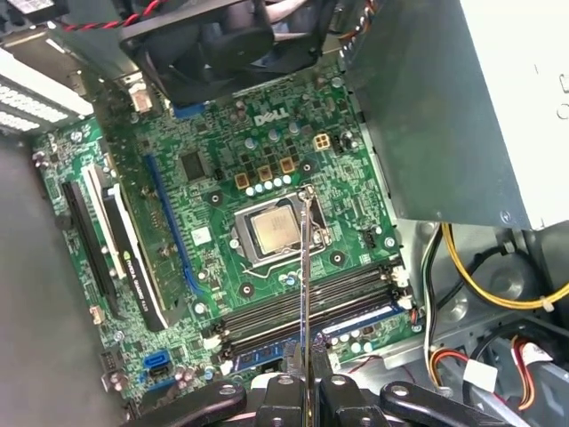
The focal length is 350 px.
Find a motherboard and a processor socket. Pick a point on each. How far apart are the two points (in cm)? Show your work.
Motherboard: at (179, 209), depth ≈ 27.3 cm
Processor socket: at (268, 227), depth ≈ 27.0 cm
Difference across the image ≈ 7.0 cm
Depth difference = 27.3 - 27.0 = 0.3 cm
Distance = √(difference across the image² + depth difference²) = √(7.0² + 0.3²) = 7.0 cm
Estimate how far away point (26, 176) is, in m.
0.26
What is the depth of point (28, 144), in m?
0.26
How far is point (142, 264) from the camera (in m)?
0.20
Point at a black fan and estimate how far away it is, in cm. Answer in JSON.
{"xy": [212, 49], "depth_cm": 16.6}
